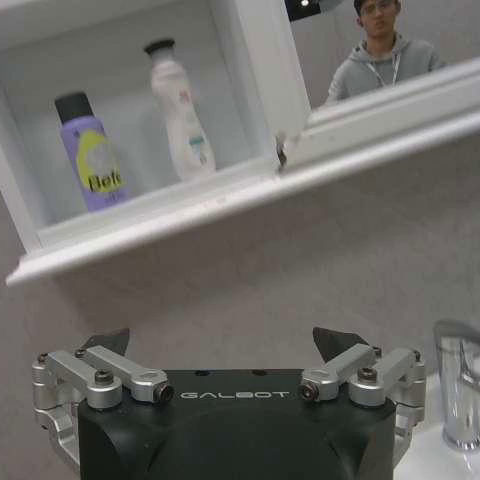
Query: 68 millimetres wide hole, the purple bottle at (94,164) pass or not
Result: yep
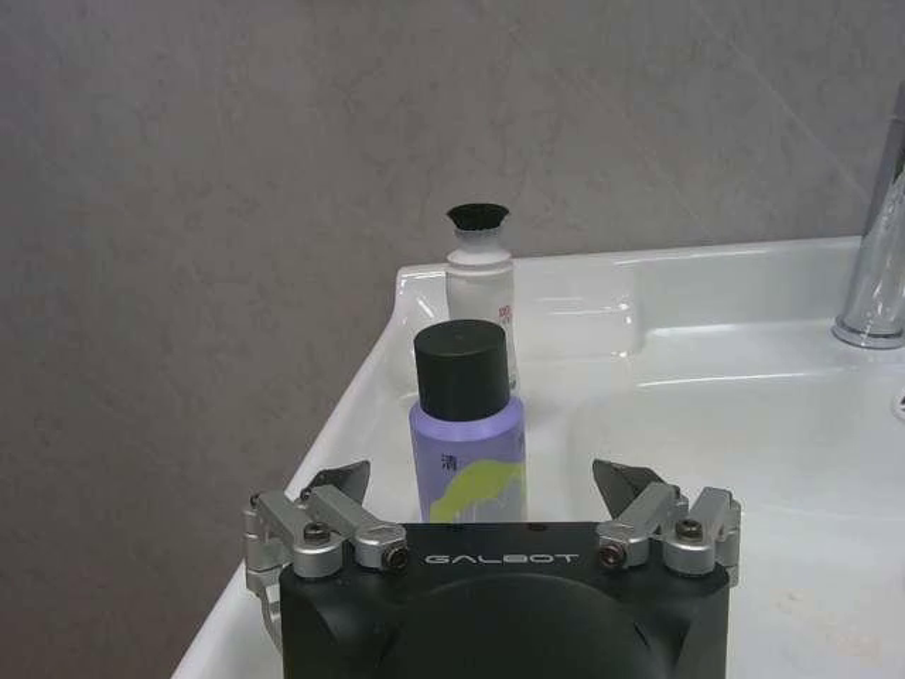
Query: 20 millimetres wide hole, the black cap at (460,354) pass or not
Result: nope
